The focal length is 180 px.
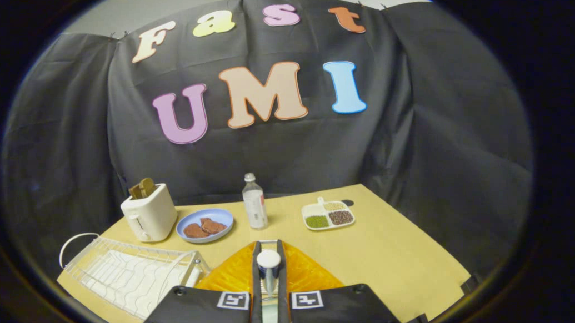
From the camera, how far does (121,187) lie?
724 millimetres

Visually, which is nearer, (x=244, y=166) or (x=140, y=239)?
(x=140, y=239)

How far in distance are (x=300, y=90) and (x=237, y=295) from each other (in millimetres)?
833

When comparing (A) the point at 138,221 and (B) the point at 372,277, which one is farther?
(A) the point at 138,221

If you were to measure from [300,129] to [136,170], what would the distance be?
894 millimetres

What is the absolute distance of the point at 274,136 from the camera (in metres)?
0.792

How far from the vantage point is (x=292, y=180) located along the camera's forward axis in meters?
0.837

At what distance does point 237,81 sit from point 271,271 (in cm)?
82.9

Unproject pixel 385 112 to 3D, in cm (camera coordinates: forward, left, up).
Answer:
(80.3, -50.2, 29.1)

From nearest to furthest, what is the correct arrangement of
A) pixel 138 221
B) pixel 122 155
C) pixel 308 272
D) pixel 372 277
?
pixel 308 272, pixel 372 277, pixel 138 221, pixel 122 155

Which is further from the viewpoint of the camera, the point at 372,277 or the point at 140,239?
the point at 140,239

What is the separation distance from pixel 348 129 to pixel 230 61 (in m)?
0.660

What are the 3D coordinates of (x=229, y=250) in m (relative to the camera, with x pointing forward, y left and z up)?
(0.431, 0.158, -0.282)

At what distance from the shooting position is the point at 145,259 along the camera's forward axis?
0.333 meters

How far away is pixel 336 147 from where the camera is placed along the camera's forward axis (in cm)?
80.8

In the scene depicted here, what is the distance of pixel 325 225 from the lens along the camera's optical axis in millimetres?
502

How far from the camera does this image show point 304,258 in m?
0.106

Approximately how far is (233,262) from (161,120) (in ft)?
2.950

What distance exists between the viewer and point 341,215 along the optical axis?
0.534 m

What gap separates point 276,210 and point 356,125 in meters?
0.558

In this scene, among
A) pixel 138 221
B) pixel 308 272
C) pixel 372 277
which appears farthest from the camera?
pixel 138 221

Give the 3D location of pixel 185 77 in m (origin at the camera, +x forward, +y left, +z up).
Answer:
(0.689, 0.473, 0.479)

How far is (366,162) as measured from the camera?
840mm
